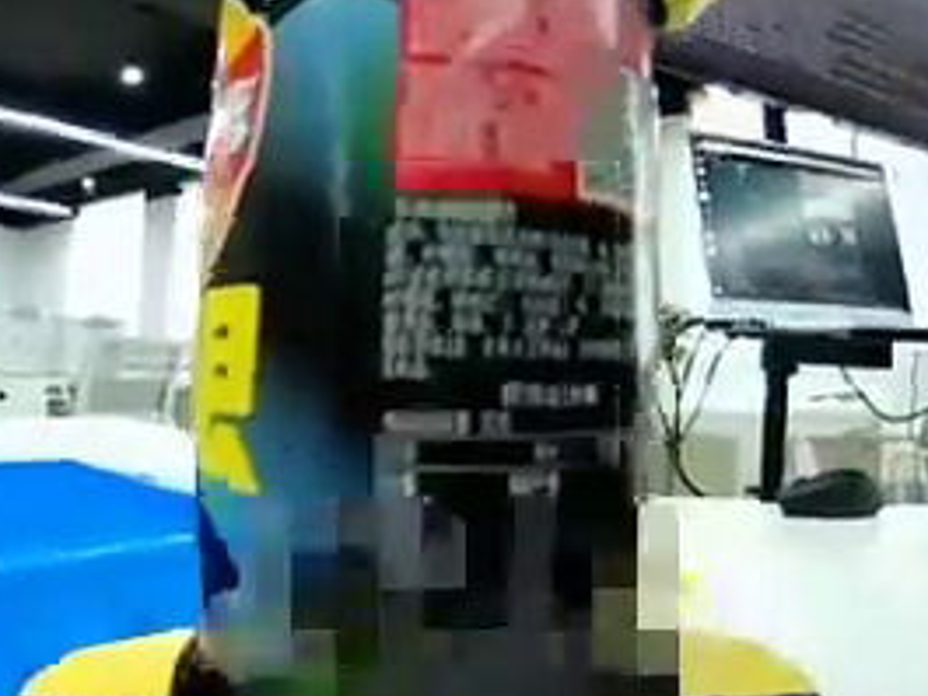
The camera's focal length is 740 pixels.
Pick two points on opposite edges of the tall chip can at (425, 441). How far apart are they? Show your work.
Physical span ~ 5.4 cm
Opposite edges: (198, 430), (639, 453)
Span in pixels = sqrt((639 - 198)**2 + (453 - 430)**2) = 442 px
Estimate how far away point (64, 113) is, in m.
5.05
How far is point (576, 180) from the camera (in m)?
0.09
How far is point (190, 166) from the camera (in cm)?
576.0
